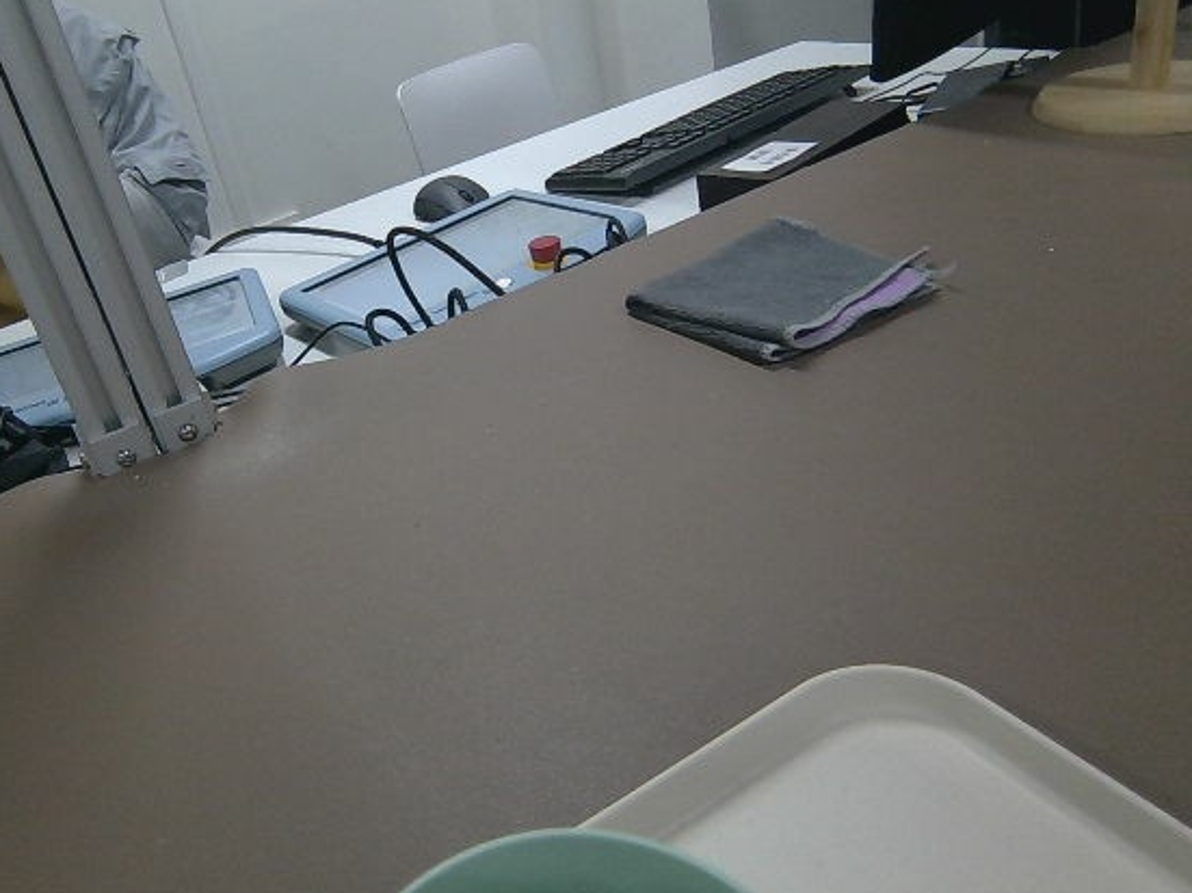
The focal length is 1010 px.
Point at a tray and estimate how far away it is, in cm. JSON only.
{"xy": [881, 796], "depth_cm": 27.0}
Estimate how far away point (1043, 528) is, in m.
0.352
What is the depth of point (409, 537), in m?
0.424
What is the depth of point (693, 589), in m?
0.361
